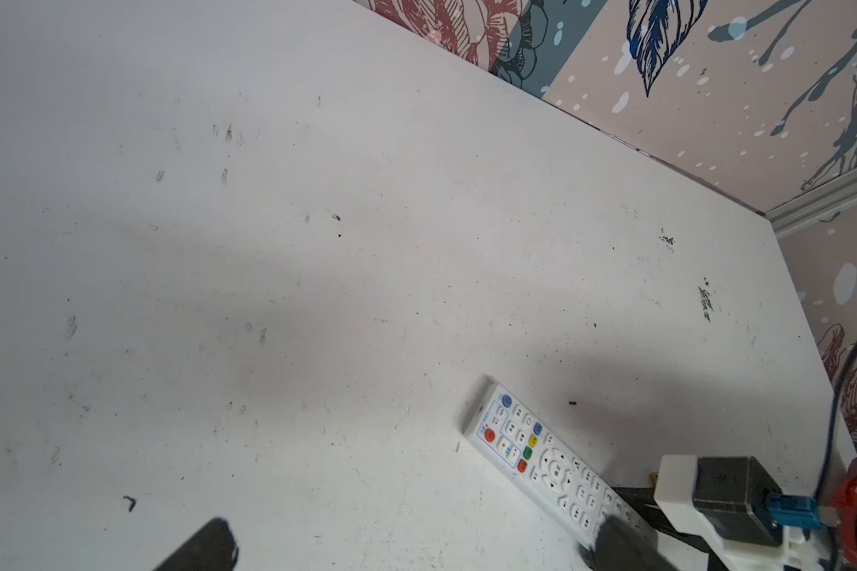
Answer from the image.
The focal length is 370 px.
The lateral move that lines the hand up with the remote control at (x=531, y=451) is 9.5 centimeters right.
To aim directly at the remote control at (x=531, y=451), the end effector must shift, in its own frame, down.
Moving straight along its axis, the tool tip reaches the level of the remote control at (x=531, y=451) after 15.3 centimeters.
